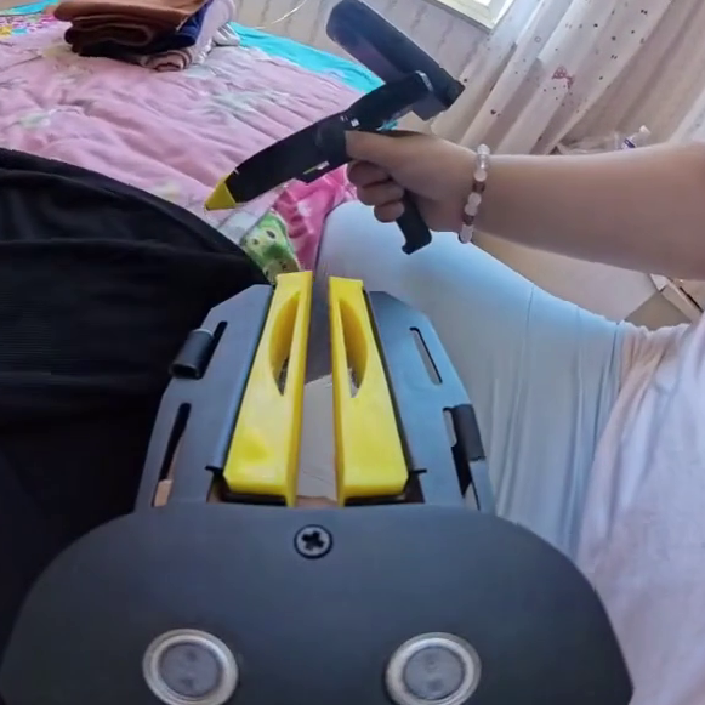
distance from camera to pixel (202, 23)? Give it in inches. Approx. 17.5 inches
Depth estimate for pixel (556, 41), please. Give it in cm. Approx. 88.3 centimetres
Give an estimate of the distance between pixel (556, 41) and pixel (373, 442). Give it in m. Approx. 1.726 metres
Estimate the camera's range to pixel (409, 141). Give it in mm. Approx. 208 millimetres
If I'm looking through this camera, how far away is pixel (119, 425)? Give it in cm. Approx. 21.0 centimetres
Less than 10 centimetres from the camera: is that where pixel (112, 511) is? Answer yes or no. No
